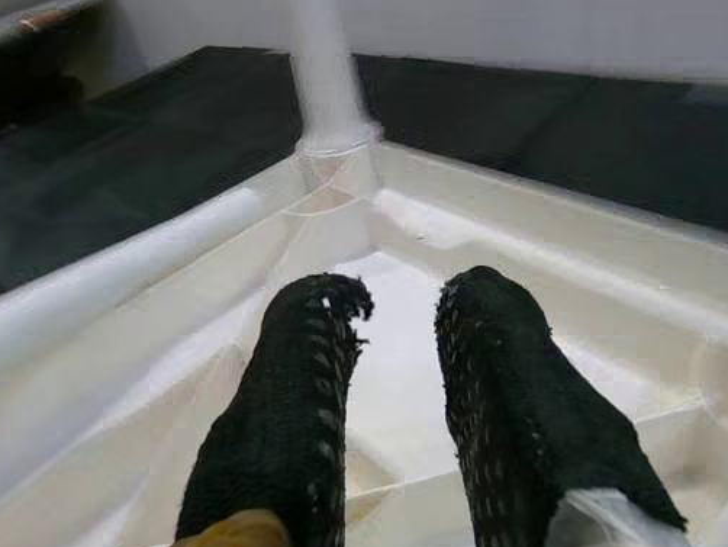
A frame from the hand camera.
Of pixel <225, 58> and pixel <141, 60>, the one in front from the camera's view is pixel <225, 58>.
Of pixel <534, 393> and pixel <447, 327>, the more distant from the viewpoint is pixel <447, 327>.
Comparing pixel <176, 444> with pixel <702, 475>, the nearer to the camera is pixel <702, 475>.
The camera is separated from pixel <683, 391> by 227 mm.
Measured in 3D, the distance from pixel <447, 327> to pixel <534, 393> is 28 mm.
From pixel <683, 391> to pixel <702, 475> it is 40 mm.
